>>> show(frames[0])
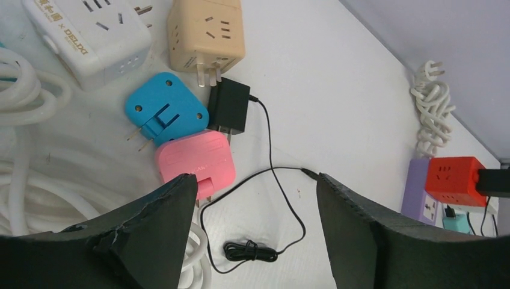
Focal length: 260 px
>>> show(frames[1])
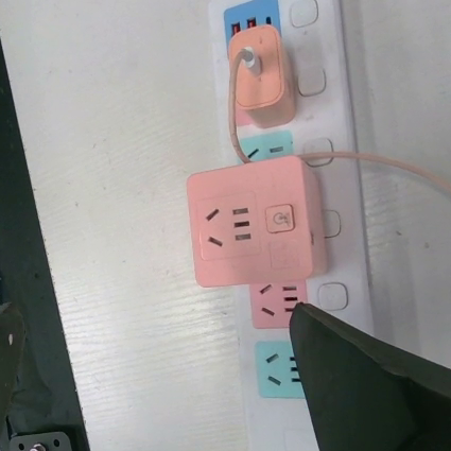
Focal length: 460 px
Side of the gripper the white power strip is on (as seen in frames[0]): left
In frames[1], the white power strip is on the right.
